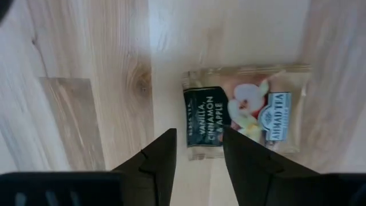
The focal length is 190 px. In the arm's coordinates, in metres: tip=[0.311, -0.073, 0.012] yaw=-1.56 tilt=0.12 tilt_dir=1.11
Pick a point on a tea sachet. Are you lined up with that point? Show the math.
Tea sachet: at (246, 111)
Going straight down, the gripper lands at: (201, 124)
Offset right in the image ≈ 0.029 m
Offset up in the image ≈ 0.011 m
Image right, in the arm's axes = (cos(yaw), sin(yaw)) = (cos(-1.56), sin(-1.56)) = (0.011, -1.000)
Image up, in the arm's axes = (-sin(yaw), cos(yaw)) = (1.000, 0.011)
Move = offset right × image right + offset up × image up = 0.029 × (0.011, -1.000) + 0.011 × (1.000, 0.011) = (0.011, -0.029) m
Target = tip + move = (0.311, -0.073) + (0.011, -0.029) = (0.322, -0.102) m
Distance to move = √(0.011² + (-0.029)²) = 0.031 m
Lined up (within 0.02 m)? 0.031 ≥ 0.02, so no
